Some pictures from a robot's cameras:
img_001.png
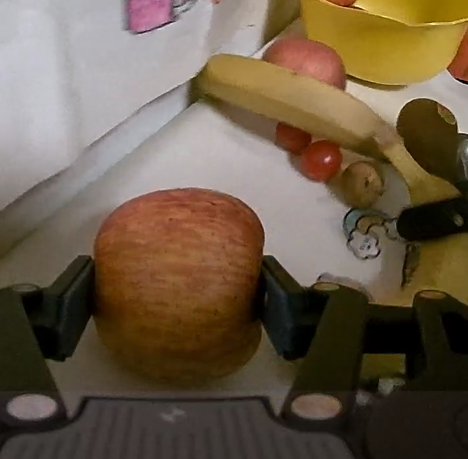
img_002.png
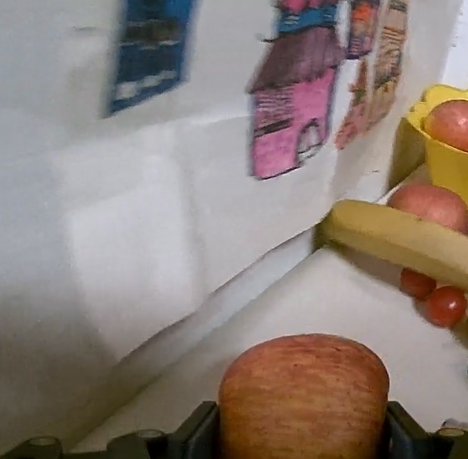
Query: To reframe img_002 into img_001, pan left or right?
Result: right
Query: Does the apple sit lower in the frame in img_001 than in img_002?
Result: no
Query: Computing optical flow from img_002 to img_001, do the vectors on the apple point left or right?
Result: left
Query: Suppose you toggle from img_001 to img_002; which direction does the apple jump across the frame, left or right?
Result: right
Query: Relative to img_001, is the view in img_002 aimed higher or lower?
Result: higher
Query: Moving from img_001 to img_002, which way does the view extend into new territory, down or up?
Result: up
